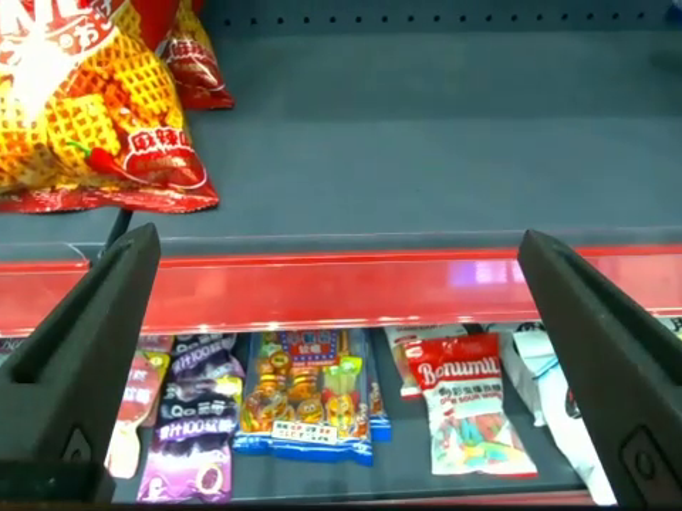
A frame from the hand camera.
Query: what depth is the spot at (x=647, y=365) at
Give it in mm.
Result: 85 mm.
Query: Say how much deeper the spot at (x=426, y=416) sits than the spot at (x=0, y=171). Give it in mm.
Result: 374 mm.
Query: What's the camera's distance to the spot at (x=228, y=392), in mm?
Result: 585 mm.
Query: does the camera sit more than 130 mm from the spot at (x=303, y=203)
Return a boolean.
Result: True
Query: What's the range from the camera to the spot at (x=553, y=128), in mm?
Result: 343 mm.
Query: From this vantage point, how far off is the spot at (x=601, y=186), in mm?
Result: 295 mm.
